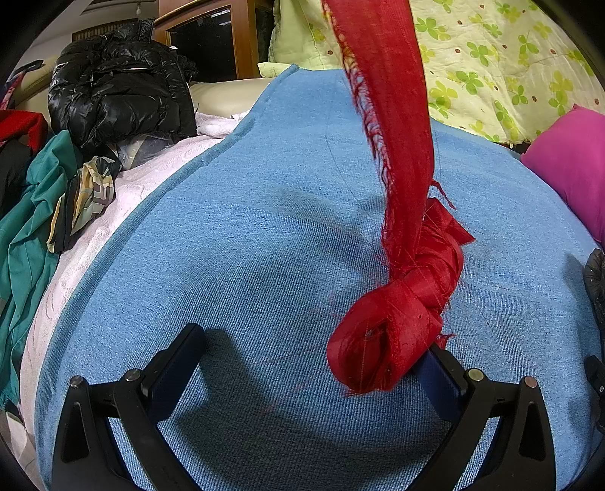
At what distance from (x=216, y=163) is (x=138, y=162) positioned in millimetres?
216

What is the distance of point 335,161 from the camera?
0.769 feet

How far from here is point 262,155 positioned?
25.8 centimetres

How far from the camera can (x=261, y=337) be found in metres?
0.11

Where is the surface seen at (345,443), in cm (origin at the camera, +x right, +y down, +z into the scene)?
(1.8, 7.9, 7.4)

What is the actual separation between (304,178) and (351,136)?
0.14 m

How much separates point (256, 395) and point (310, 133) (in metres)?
0.32

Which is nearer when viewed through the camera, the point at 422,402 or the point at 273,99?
the point at 422,402

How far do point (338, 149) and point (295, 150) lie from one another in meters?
0.05

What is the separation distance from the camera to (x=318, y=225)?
0.535ft

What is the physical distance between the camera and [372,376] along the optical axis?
0.07 metres

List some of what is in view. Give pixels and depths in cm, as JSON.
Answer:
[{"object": "blue denim cloth", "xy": [246, 234], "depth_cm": 16.1}, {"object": "knotted red fabric strip", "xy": [401, 295], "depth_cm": 8.4}]

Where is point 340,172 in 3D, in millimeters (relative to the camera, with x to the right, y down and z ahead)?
(39, -86, 218)

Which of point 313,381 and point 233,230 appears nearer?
point 313,381

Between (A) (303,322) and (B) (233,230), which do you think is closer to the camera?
(A) (303,322)

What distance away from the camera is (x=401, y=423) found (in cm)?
7.6

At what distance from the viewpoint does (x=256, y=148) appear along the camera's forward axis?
0.906 feet

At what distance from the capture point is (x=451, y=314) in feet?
0.37
